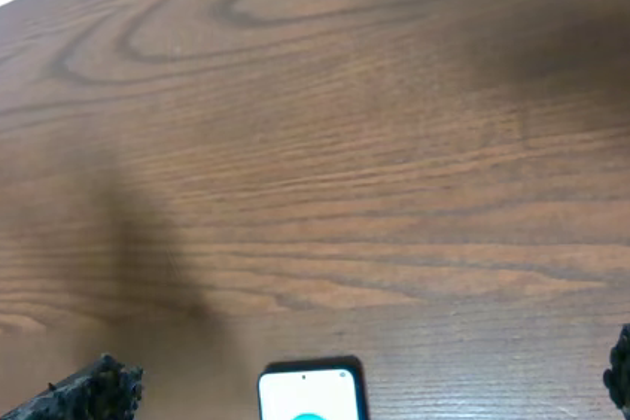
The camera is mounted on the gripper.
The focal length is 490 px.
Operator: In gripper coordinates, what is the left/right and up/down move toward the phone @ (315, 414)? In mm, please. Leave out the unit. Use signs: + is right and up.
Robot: -25, -179
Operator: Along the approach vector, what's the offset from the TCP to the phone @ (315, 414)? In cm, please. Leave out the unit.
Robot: 15.7
